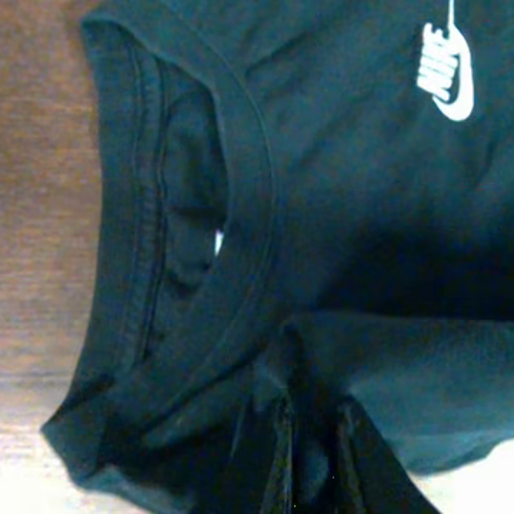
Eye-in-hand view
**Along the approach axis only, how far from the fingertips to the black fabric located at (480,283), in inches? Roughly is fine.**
4 inches ahead.

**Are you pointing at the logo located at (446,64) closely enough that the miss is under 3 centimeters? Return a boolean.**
false

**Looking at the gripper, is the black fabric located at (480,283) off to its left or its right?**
From what I can see, right.

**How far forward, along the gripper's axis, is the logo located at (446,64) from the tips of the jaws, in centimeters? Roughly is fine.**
13 centimeters forward.

